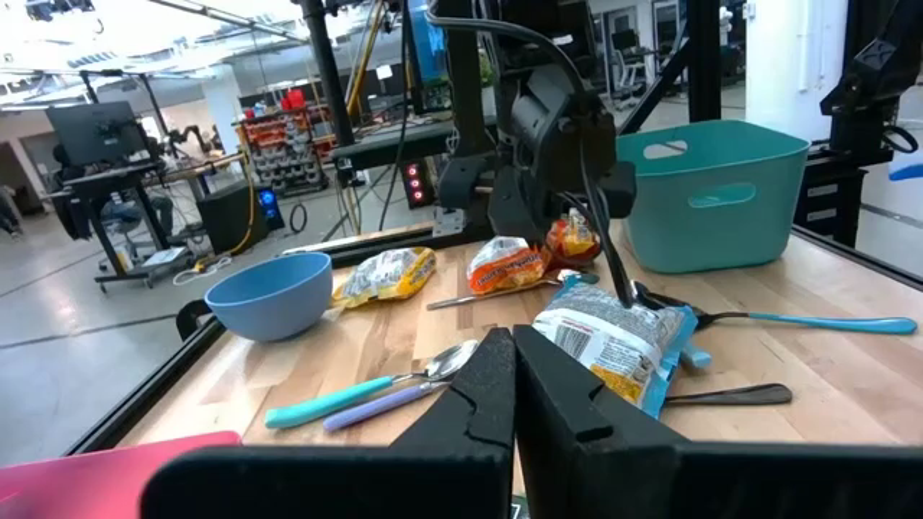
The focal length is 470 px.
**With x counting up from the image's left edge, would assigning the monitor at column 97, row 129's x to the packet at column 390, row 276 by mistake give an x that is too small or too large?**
too small

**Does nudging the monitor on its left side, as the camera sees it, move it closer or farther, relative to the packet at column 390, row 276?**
closer

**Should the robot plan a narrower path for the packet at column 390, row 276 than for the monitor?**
yes

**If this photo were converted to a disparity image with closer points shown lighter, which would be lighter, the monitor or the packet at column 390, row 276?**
the packet

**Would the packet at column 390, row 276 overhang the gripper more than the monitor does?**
no

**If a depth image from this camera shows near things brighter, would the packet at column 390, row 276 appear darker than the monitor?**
no

